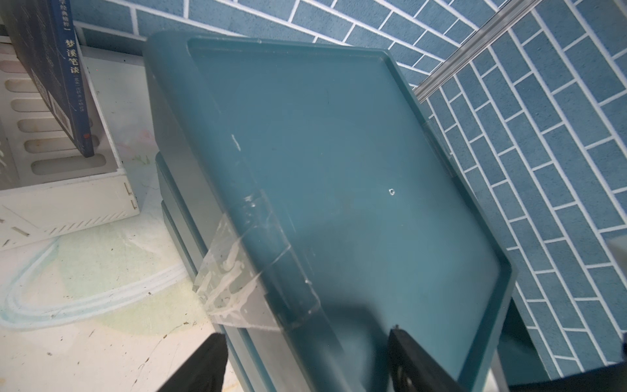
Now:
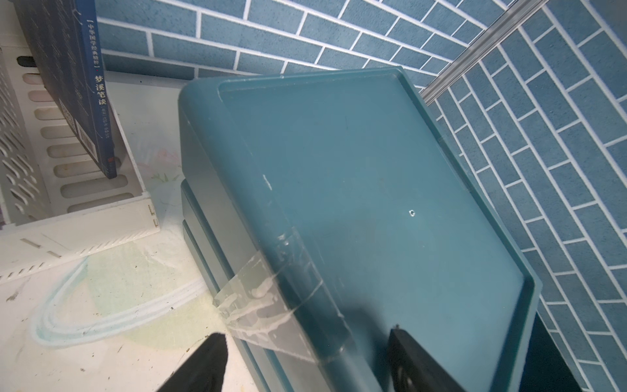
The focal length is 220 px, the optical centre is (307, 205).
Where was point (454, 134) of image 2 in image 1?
[444, 134]
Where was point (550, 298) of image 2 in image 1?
[530, 296]
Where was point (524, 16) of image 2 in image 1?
[514, 19]
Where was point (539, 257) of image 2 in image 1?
[521, 256]
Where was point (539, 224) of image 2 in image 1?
[522, 224]
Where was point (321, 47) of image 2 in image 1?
[314, 37]
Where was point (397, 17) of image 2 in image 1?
[390, 10]
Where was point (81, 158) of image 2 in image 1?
[55, 134]
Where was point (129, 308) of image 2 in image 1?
[103, 292]
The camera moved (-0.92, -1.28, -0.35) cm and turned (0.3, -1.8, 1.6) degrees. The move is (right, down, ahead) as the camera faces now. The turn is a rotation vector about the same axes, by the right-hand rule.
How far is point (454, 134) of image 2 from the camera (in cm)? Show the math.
Same point in image 1: (444, 134)
Lens distortion: small
Without the rotation = (444, 134) rotated by (-0.3, 1.8, -1.6) degrees = (451, 130)
Shift in y = 130 - 134 = -4 px, too small to triangulate
Depth by eye ~ 66.4 cm
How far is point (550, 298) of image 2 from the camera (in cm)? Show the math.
Same point in image 1: (530, 296)
Lens distortion: small
Without the rotation = (530, 296) rotated by (-0.3, 1.8, -1.6) degrees = (548, 294)
Shift in y = 294 - 298 = -4 px, too small to triangulate
Depth by eye ~ 56.3 cm
